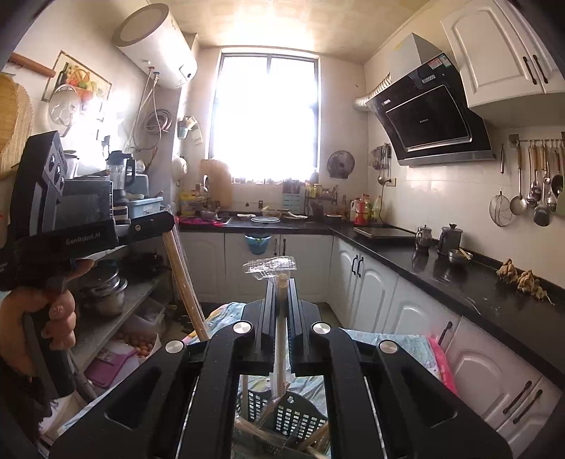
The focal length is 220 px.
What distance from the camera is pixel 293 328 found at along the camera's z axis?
0.265 ft

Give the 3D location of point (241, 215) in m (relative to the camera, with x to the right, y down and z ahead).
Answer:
(-0.364, -0.151, 1.960)

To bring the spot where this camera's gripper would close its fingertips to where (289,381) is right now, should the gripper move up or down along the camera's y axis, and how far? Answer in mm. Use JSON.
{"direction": "down", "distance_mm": 326}

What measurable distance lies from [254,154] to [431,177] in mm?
1608

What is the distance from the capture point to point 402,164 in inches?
57.52

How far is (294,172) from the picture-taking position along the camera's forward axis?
6.935ft

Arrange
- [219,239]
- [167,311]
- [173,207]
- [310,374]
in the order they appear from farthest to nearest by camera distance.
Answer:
1. [173,207]
2. [219,239]
3. [167,311]
4. [310,374]

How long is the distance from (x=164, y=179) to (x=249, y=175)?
82.9 centimetres

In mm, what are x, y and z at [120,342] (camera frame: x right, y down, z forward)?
(-810, 557, 764)

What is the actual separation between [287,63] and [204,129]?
124.9 centimetres

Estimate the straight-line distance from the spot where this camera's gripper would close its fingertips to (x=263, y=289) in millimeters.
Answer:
1593

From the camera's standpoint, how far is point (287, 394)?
26.4 cm

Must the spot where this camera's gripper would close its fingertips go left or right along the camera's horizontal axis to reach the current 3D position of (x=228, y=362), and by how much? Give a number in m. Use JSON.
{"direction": "left", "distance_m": 0.018}

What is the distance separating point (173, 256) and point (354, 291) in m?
1.29

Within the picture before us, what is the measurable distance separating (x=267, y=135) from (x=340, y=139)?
0.76m

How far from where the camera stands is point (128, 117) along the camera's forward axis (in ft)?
3.86

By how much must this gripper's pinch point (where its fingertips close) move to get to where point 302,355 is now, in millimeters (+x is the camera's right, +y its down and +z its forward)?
(7, 7, -62)

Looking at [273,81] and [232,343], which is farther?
[273,81]

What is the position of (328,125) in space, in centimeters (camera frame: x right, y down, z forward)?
(50.2, -111.7, 203.6)

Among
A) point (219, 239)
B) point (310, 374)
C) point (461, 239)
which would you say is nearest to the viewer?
point (310, 374)

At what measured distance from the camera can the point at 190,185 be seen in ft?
6.34

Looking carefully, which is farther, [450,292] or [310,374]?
[450,292]

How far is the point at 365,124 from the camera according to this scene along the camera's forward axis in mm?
2044

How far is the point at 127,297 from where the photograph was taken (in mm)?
958

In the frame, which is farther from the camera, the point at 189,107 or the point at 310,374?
the point at 189,107

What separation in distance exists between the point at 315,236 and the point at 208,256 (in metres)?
0.82

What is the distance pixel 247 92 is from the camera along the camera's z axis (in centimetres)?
195.1
